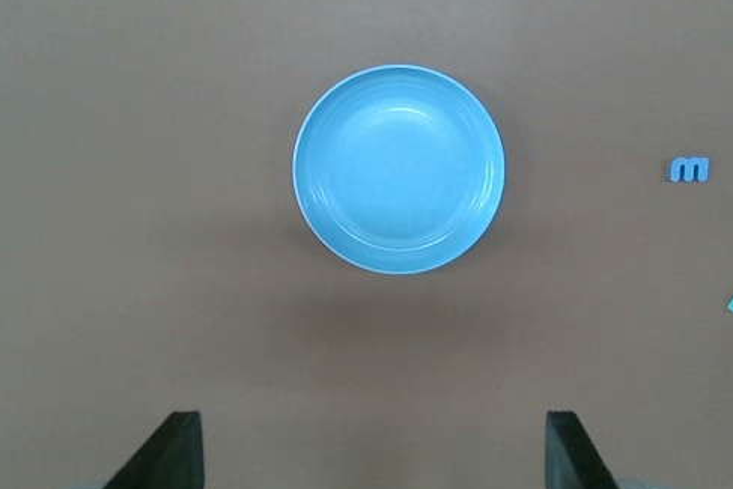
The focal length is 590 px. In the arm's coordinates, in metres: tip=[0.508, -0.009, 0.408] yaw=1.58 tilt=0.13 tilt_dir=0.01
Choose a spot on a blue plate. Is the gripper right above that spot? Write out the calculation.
Blue plate: pixel (399, 169)
Where the gripper would land: (401, 175)
Error right in the picture ~ -0.002 m
Error up in the picture ~ 0.006 m
Picture right, in the arm's axes = (cos(yaw), sin(yaw)) = (cos(1.58), sin(1.58)) = (-0.009, 1.000)
Picture up, in the arm's axes = (-sin(yaw), cos(yaw)) = (-1.000, -0.009)
Move = error right * picture right + error up * picture up = -0.002 * (-0.009, 1.000) + 0.006 * (-1.000, -0.009) = (-0.006, -0.002) m
New position = tip + move = (0.508, -0.009) + (-0.006, -0.002) = (0.502, -0.011) m
Distance to move = sqrt((-0.006)**2 + (-0.002)**2) = 0.006 m
Lined up (within 0.02 m)? 0.006 < 0.02, so yes
